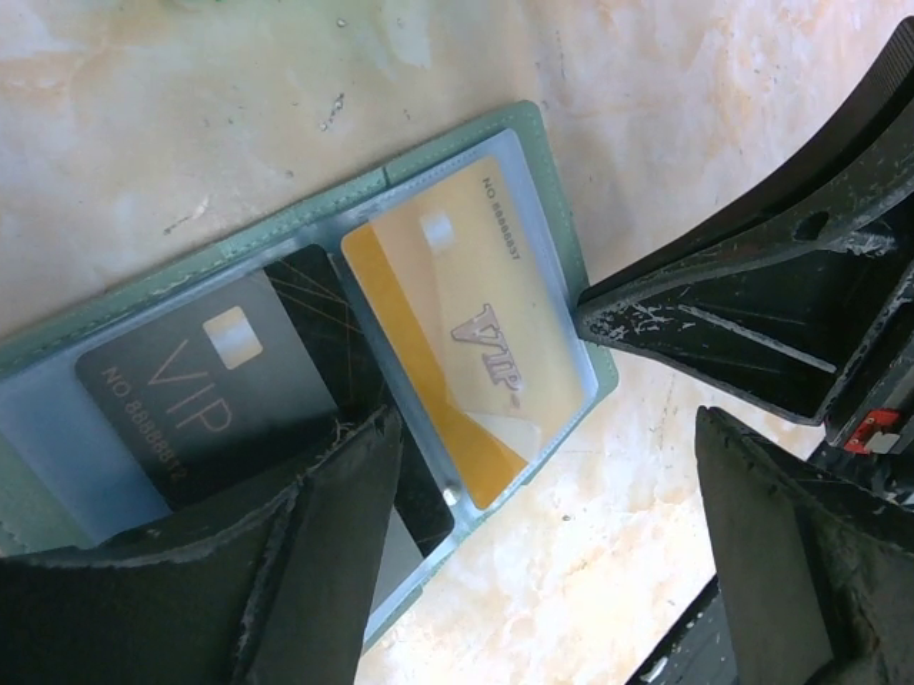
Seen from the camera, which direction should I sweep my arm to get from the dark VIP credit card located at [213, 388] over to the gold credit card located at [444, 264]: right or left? right
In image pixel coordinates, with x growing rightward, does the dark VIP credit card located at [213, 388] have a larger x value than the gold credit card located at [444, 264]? no
